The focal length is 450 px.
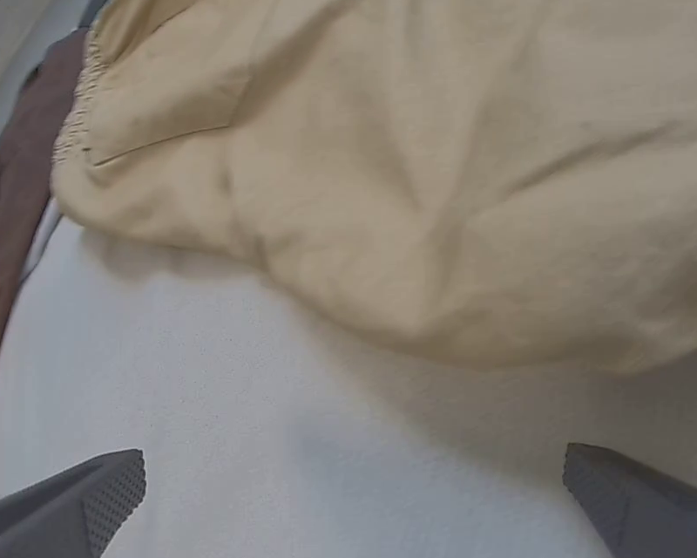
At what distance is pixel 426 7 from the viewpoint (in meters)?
0.145

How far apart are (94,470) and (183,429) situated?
93mm

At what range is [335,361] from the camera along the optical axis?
0.449ft

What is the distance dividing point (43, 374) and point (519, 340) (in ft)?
1.076

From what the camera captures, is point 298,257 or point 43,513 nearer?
point 43,513

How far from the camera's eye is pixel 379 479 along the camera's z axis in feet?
0.378

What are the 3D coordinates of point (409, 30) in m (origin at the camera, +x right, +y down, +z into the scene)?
(0.022, -0.088, 0.145)

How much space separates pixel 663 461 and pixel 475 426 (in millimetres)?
43

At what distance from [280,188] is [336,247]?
4.6cm

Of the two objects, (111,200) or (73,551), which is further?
(111,200)

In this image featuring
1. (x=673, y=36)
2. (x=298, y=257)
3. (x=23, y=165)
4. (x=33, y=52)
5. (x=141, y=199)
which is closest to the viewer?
(x=673, y=36)

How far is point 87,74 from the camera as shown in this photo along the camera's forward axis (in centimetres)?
30.5

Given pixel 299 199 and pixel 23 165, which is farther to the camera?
pixel 23 165

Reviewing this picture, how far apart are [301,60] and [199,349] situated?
12.7 centimetres

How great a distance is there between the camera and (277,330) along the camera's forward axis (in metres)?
0.156

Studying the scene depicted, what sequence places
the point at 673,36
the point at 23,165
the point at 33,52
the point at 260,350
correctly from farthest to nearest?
the point at 33,52 → the point at 23,165 → the point at 260,350 → the point at 673,36

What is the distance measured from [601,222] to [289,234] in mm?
98

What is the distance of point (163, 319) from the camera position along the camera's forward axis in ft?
0.670

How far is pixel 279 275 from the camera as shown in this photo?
0.466 feet

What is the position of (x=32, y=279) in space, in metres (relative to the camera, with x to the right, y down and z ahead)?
(-0.299, 0.006, 0.377)

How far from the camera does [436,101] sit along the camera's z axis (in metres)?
0.132

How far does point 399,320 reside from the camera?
0.102 meters

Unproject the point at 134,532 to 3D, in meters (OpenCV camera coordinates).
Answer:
(-0.090, 0.108, 0.169)
